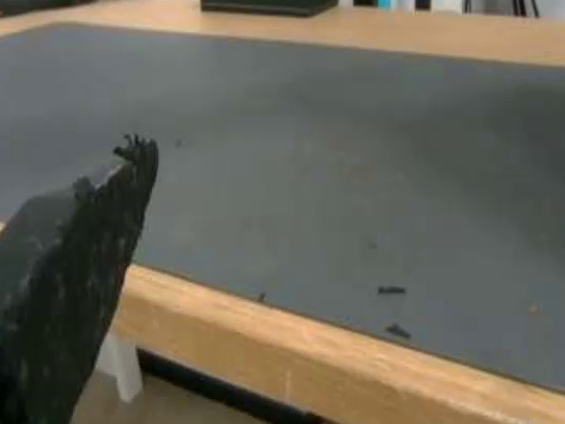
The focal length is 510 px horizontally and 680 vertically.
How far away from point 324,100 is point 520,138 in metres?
0.17

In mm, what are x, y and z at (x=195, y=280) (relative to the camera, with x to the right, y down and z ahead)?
(-44, 26, 271)

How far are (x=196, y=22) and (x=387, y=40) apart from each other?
0.31 metres

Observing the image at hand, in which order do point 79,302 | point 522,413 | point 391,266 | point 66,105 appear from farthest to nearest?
point 66,105, point 391,266, point 522,413, point 79,302

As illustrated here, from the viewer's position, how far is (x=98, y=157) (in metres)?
0.40

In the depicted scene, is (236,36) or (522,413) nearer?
(522,413)

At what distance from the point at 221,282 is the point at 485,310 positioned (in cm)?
13.0

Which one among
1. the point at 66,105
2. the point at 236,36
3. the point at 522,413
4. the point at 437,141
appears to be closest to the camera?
the point at 522,413

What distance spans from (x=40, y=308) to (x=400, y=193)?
265 mm

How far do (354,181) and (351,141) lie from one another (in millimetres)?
56

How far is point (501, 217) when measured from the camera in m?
0.29

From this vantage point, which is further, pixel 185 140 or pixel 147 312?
pixel 185 140

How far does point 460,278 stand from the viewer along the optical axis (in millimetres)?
253

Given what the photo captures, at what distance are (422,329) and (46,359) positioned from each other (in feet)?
0.57

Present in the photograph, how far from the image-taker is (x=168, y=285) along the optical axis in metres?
0.27

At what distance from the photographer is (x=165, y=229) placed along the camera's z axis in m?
0.31

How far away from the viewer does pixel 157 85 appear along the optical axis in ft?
1.71

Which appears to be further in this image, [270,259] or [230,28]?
[230,28]

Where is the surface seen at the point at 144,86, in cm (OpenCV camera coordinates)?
(-13.9, -9.5, 52.4)

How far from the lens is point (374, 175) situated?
34.5cm

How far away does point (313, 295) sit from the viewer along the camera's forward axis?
0.832 feet

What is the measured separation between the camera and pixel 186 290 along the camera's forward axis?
0.874 feet

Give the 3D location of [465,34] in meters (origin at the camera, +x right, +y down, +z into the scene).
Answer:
(0.241, -0.175, 0.640)
